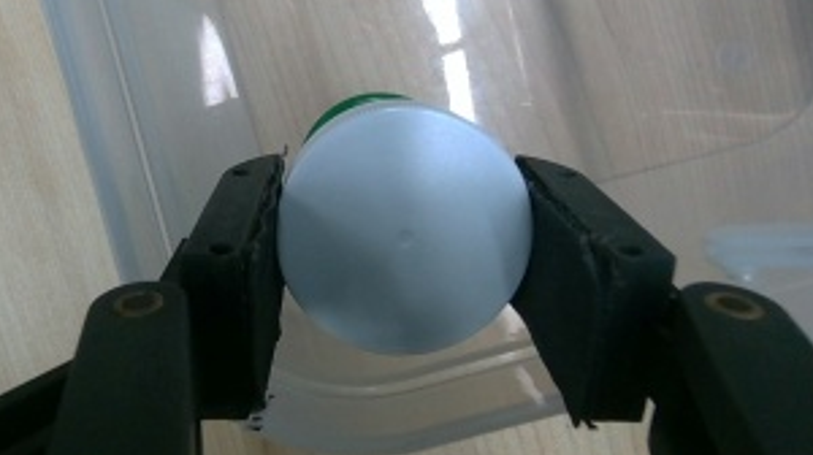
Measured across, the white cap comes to 3.7 cm.
